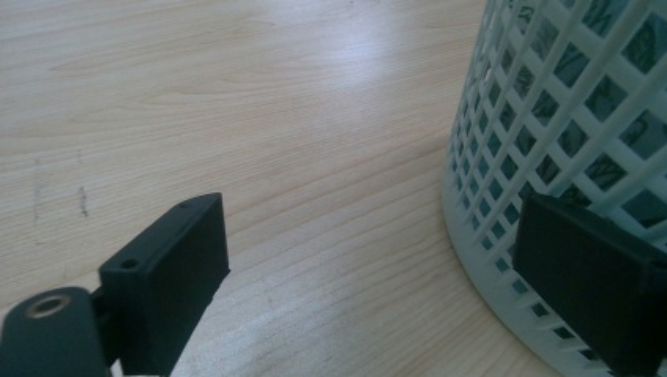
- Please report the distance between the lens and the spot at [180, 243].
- ~2.9 in
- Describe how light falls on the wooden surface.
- The light is soft and fairly dim, with a pale bluish sheen near the top of the surface.
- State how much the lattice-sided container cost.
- The photo can't show what the container cost.
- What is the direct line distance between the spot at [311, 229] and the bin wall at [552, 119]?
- ~4.8 in
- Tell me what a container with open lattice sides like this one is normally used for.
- Holding items or waste
